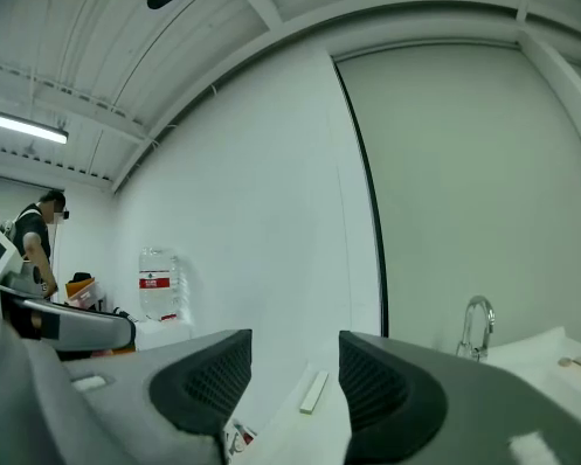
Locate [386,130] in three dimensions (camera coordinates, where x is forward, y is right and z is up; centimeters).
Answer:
(70.6, 44.0, 48.0)

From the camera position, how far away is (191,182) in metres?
1.120

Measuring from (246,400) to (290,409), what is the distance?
537mm

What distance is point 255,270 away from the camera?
73.2cm

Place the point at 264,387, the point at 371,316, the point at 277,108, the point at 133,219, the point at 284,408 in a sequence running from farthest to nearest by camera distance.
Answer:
the point at 133,219
the point at 277,108
the point at 264,387
the point at 371,316
the point at 284,408

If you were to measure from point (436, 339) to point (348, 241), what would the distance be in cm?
50.1

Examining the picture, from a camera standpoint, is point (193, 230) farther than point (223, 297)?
Yes

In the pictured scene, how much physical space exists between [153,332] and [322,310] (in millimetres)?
915

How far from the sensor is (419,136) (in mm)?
631

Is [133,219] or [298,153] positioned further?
[133,219]

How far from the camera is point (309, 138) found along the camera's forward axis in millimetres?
714

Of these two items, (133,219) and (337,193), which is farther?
(133,219)

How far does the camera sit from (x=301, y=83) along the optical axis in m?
0.806

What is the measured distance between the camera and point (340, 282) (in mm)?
553

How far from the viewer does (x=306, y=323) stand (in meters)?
0.583

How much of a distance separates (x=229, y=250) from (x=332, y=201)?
20.80 inches

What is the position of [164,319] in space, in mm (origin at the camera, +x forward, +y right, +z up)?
(832, -743, -499)

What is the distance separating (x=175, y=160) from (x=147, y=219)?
0.651 meters

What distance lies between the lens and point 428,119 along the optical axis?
0.616 metres

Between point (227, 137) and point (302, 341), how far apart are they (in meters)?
1.171

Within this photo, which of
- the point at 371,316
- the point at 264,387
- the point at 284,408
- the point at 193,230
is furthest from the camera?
the point at 193,230

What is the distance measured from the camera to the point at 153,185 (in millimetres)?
1527

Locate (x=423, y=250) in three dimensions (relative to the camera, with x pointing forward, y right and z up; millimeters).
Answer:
(562, 494, -61)
